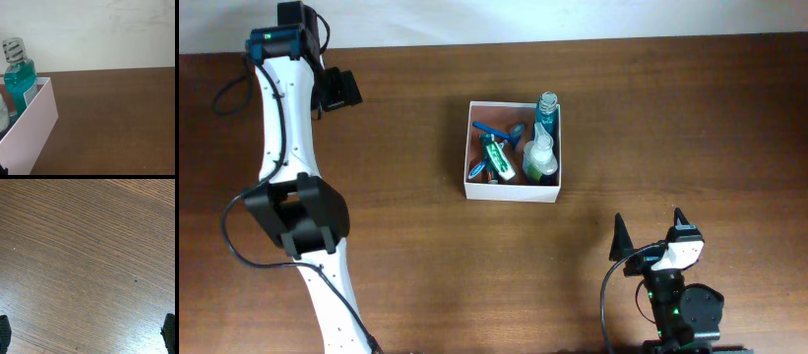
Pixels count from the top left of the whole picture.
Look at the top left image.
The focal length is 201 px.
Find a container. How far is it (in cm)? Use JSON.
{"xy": [33, 128], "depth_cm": 31.2}
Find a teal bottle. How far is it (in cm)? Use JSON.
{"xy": [19, 80], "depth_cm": 31.2}
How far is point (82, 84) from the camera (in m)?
0.55
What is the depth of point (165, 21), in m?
0.55
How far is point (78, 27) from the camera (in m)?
0.57
